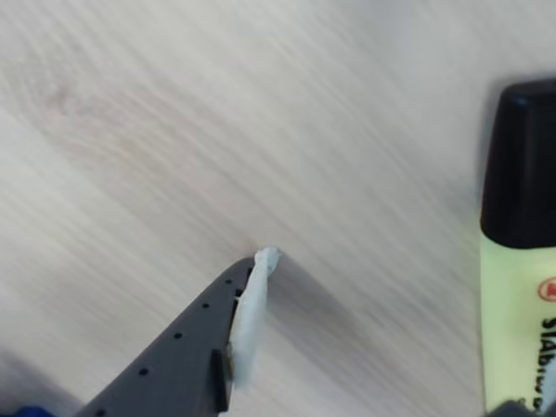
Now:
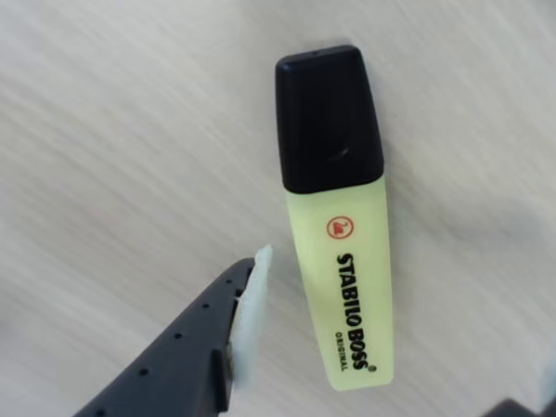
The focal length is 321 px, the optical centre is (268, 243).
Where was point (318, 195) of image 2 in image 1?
moved
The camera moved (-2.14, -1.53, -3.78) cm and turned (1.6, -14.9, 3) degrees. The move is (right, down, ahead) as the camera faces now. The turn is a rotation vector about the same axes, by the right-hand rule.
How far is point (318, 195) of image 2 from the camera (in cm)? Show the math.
Match in image 1: it moved, so can't triangulate
Depth: about 10.2 cm
